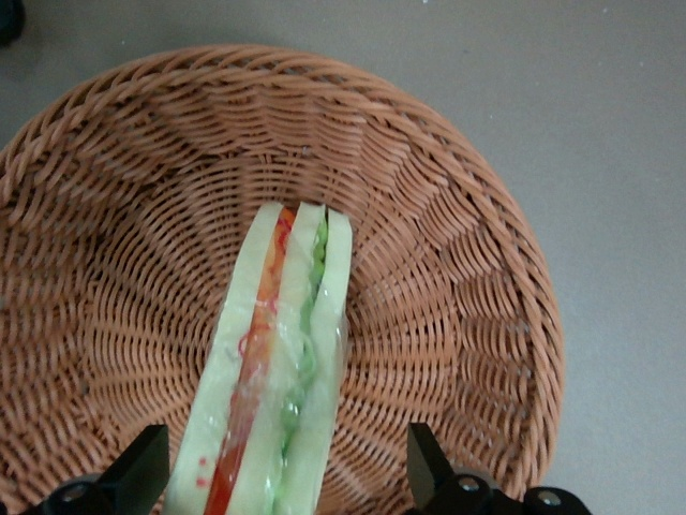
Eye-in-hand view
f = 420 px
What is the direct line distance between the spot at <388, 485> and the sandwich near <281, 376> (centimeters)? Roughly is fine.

12

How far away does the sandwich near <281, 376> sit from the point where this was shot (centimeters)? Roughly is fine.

17

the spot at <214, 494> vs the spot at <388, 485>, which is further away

spot at <388, 485>

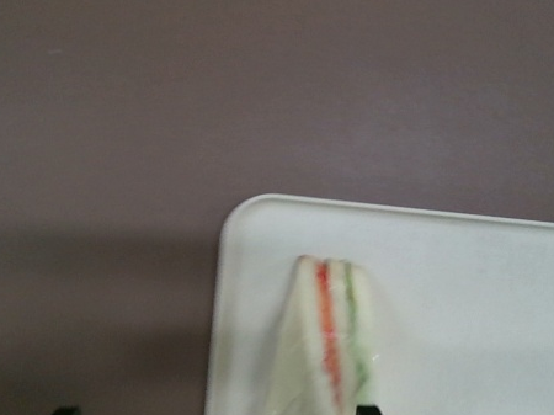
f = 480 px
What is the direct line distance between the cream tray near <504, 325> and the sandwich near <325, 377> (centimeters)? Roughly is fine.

14

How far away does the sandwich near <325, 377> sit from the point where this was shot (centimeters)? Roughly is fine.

32

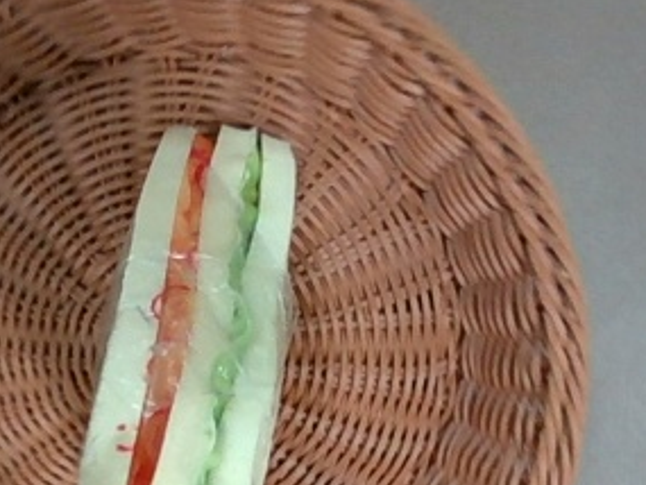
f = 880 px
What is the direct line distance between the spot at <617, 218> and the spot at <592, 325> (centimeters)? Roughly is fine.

4

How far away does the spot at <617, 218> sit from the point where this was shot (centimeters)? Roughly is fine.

34

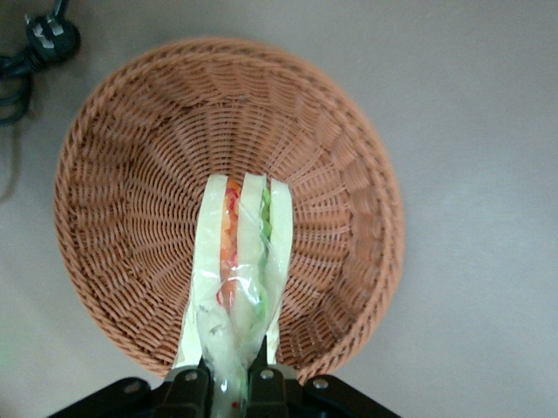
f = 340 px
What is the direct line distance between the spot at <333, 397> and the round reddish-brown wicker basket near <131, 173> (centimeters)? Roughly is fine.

28

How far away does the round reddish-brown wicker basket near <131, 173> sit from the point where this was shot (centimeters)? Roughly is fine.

32

